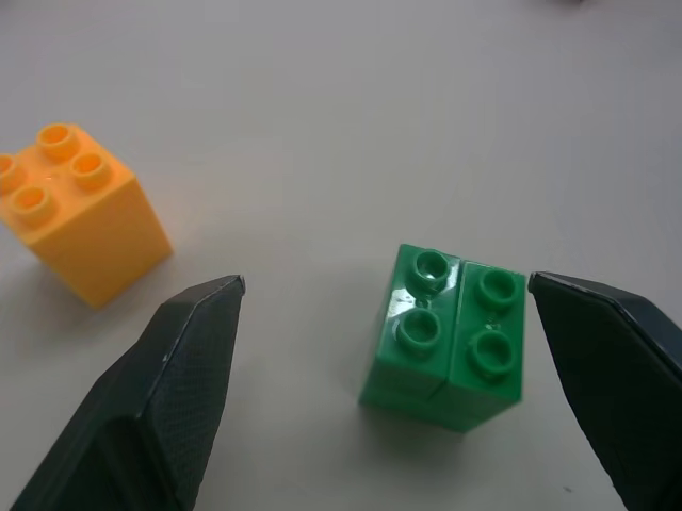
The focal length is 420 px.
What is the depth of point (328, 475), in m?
0.10
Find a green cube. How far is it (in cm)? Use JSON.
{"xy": [449, 334], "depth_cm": 8.8}
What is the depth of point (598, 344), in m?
0.07
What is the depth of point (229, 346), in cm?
8.7
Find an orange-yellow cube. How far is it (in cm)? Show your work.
Pixel: (76, 224)
Edges: (36, 253), (124, 165)
Size in pixels = √((124 - 36)² + (253 - 165)²) = 124 px
Actual size ≈ 2.9 cm
Distance from the camera = focal length × actual size / size in pixels = 420 × 2.9 / 124 = 9.8 cm
